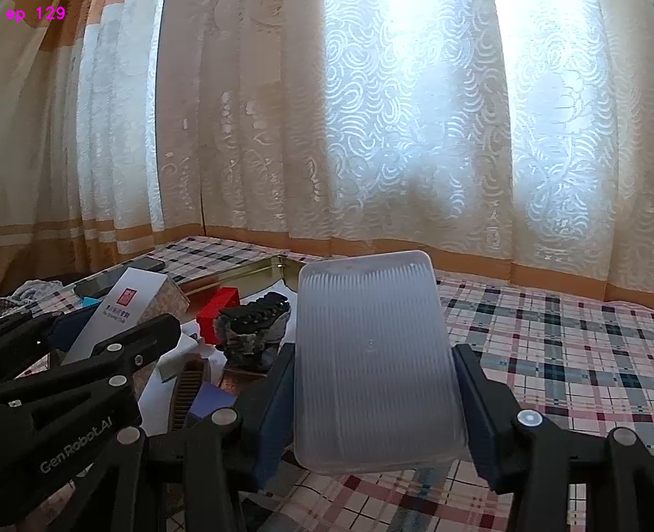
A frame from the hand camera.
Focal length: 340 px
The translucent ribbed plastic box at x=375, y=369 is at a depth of 4.0 in.
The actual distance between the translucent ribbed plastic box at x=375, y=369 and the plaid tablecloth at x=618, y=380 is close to 11.0 in.
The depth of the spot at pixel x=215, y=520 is 1.8 in.
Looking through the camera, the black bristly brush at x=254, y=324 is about 9.4 in away.
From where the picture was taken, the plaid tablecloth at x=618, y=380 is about 8.3 in away.
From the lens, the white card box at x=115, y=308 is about 6.1 in away.
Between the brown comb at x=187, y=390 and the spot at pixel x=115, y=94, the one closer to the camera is the brown comb at x=187, y=390.
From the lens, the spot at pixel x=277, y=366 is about 4.0 in away.
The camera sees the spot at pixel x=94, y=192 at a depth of 33.5 in.
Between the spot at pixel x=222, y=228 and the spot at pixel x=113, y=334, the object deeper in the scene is the spot at pixel x=222, y=228.
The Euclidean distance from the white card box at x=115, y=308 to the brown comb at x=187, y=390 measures 3.9 in.
